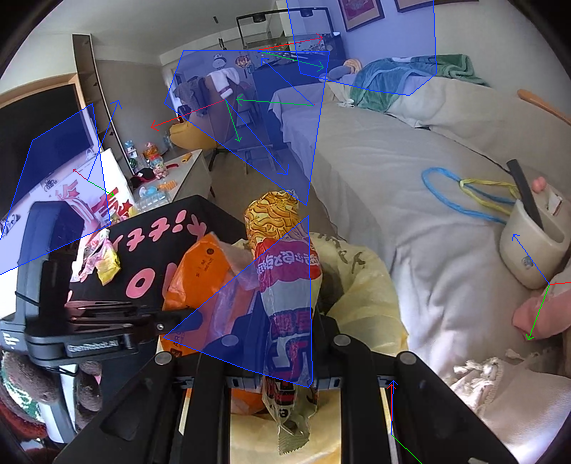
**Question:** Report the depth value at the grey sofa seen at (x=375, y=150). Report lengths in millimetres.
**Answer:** Around 628 mm

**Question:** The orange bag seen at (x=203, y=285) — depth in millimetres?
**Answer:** Around 173 mm

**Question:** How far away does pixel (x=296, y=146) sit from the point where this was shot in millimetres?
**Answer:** Around 1326 mm

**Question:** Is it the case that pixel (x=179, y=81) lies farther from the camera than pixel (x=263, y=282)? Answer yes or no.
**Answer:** Yes

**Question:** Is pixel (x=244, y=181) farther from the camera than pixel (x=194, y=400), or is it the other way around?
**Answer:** Pixel (x=244, y=181)

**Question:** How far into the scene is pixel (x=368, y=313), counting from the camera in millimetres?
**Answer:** Around 163 mm

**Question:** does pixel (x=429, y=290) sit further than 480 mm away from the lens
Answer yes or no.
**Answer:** No

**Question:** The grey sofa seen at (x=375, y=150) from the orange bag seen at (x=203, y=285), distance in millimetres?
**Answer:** Around 672 mm

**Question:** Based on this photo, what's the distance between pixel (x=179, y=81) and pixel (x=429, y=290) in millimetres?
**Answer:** Around 6750 mm

